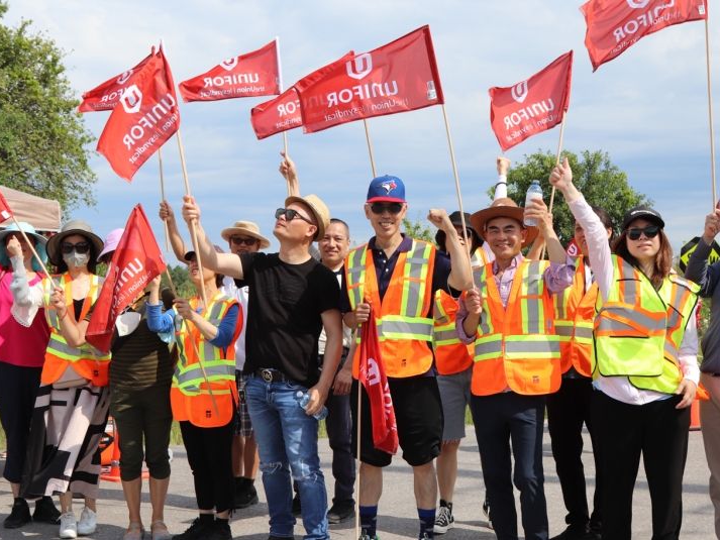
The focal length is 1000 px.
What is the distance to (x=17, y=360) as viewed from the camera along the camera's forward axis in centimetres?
743

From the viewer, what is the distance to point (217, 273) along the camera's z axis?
6656 millimetres

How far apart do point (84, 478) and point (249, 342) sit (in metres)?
1.91

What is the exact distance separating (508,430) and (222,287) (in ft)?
9.15

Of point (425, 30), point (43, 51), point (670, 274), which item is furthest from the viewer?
point (43, 51)

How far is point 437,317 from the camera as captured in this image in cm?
646

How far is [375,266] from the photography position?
6242 millimetres

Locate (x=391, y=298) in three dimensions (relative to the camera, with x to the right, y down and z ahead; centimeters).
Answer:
(19, 17, 613)

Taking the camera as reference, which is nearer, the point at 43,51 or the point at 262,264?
the point at 262,264

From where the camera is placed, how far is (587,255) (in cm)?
675

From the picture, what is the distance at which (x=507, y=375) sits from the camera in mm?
5612

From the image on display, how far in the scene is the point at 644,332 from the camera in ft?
17.5

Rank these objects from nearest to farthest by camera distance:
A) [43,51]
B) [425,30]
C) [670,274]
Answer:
[670,274]
[425,30]
[43,51]

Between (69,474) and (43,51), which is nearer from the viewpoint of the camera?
(69,474)

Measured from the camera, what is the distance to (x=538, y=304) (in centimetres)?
575

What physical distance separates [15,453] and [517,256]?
13.0ft

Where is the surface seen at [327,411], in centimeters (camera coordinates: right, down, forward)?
(-22, 98, 691)

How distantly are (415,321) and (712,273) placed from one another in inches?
71.1

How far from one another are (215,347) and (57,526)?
6.19 feet

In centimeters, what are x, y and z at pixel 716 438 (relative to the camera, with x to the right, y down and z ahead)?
(208, 98, 577)

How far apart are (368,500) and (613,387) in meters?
1.80

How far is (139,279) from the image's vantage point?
670 cm

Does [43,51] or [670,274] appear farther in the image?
[43,51]
